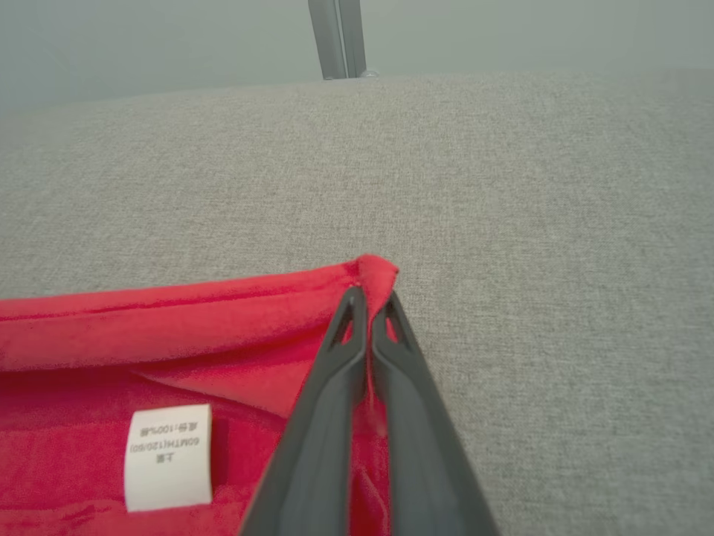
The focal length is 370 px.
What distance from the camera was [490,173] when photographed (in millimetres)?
207

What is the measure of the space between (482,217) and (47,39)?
81.3 cm

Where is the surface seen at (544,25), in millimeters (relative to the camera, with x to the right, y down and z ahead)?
(262, -337, 499)

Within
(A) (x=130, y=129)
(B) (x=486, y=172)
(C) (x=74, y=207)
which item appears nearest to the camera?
(B) (x=486, y=172)

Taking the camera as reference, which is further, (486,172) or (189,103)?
(189,103)

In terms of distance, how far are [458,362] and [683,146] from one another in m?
0.20

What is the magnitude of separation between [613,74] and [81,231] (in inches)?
15.33

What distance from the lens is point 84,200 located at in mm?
232

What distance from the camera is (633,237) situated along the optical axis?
17.2 centimetres

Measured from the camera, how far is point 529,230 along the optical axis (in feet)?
0.59

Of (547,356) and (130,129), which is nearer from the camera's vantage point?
(547,356)

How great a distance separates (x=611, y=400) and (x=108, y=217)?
0.27m

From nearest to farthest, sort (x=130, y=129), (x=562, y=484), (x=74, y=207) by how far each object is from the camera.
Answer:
(x=562, y=484)
(x=74, y=207)
(x=130, y=129)

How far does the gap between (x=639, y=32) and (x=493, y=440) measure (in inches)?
24.51

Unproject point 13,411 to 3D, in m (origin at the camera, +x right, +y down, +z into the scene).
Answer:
(-0.145, 0.060, 0.148)

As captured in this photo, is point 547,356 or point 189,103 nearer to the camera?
point 547,356

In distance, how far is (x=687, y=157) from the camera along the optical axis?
20.5cm

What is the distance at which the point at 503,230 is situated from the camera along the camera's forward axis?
18.1cm

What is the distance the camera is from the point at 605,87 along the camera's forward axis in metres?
0.26

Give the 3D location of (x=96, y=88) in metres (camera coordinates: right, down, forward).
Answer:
(-0.485, -0.335, 0.664)

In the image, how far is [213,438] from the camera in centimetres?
13.3

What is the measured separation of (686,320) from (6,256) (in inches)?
13.64

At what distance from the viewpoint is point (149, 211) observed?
216 mm
